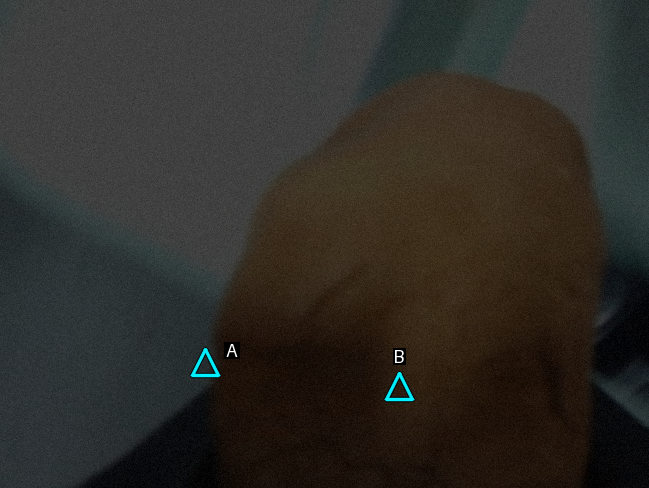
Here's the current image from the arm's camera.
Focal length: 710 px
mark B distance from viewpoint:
79 millimetres.
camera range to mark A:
343 millimetres.
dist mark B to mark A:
274 millimetres.
